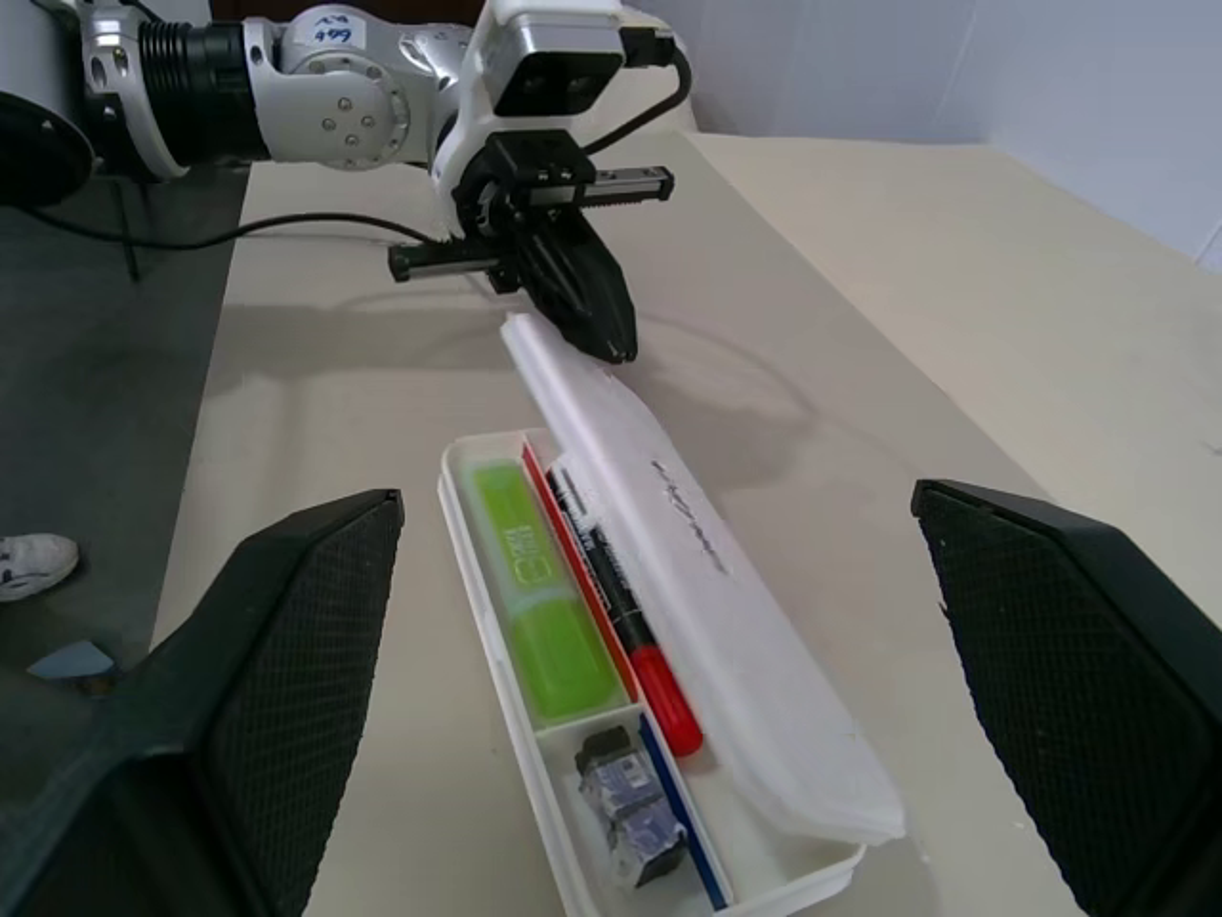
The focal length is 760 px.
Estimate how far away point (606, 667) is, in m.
0.247
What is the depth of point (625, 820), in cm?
20.6
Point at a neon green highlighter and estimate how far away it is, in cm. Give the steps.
Position in the image: (562, 663)
Endpoints: (501, 602), (569, 577)
Apparent size = √((569 − 501)² + (602 − 577)²) = 72 px
Real size ≈ 2.5 cm
Depth = focal length × real size / apparent size = 760 × 2.5 / 72 = 26.4 cm
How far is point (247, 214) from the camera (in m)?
0.476
